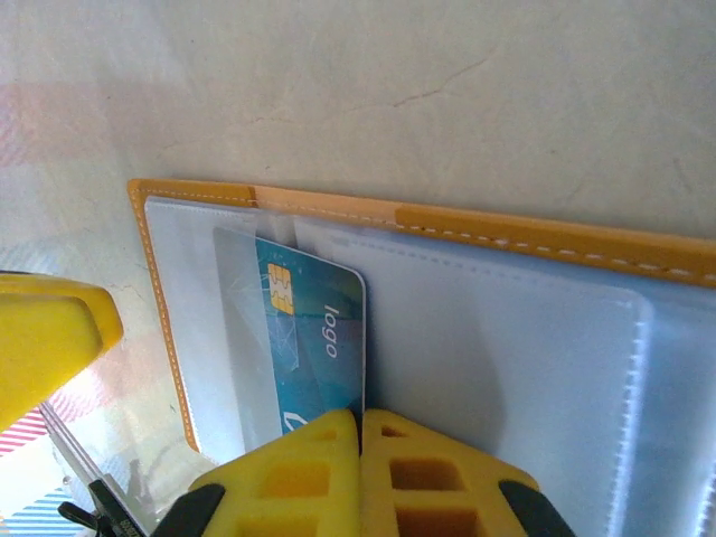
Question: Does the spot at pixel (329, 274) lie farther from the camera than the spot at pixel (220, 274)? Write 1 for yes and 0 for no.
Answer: 0

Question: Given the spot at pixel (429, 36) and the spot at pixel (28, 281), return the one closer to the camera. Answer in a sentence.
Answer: When the spot at pixel (429, 36) and the spot at pixel (28, 281) are compared by distance to the camera, the closer is the spot at pixel (429, 36).

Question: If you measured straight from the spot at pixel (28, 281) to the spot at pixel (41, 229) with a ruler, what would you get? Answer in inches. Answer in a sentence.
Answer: The spot at pixel (41, 229) lies at a distance from the spot at pixel (28, 281) of about 6.9in.

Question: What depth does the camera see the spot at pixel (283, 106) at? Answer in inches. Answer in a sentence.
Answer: Measured from the camera, the spot at pixel (283, 106) is 3.6in away.

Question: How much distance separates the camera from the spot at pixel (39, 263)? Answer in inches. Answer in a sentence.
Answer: The z-distance from the camera to the spot at pixel (39, 263) is 11.7in.

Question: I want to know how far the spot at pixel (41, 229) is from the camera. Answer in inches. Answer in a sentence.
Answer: The spot at pixel (41, 229) appears at a camera distance of 10.3in.

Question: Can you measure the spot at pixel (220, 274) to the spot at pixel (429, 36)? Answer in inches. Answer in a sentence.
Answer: The vector from the spot at pixel (220, 274) to the spot at pixel (429, 36) has a length of 3.1in.

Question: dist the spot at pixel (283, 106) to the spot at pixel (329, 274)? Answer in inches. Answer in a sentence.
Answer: The Euclidean distance from the spot at pixel (283, 106) to the spot at pixel (329, 274) measures 1.4in.

